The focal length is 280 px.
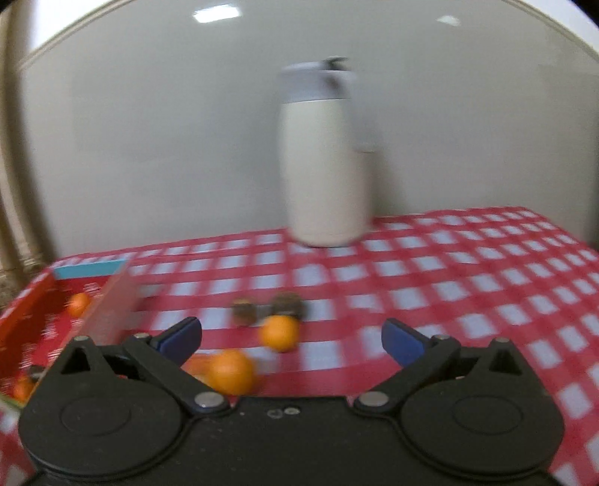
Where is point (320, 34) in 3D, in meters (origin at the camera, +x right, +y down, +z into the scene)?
(0.049, -0.382, 0.371)

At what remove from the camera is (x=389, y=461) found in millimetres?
38

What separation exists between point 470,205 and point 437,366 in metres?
0.58

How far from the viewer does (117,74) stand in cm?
38.0

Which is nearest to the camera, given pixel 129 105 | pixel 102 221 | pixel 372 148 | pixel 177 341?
pixel 177 341

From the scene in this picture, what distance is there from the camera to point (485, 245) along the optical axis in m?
0.35

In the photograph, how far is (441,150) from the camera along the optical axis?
465 mm

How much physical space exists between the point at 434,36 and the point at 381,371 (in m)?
0.57

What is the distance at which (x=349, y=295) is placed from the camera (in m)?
0.30

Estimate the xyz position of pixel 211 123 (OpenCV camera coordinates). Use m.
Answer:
(-0.145, -0.233, 0.445)

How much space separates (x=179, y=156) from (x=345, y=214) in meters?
0.32

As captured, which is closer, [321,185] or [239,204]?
[321,185]

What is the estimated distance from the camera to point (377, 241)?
0.40m

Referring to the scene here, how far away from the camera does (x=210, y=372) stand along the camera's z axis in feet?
0.62

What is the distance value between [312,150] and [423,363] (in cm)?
31.9

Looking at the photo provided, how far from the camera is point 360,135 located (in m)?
0.29

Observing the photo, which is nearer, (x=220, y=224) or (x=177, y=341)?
(x=177, y=341)

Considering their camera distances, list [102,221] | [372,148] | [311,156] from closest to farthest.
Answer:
1. [372,148]
2. [311,156]
3. [102,221]

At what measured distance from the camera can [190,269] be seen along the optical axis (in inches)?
15.44

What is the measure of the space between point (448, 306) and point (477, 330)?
0.05 m

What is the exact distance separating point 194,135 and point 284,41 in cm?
23.5

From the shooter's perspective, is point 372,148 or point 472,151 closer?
point 372,148

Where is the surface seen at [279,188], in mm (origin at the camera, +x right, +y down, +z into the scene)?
(-25, -119, 503)
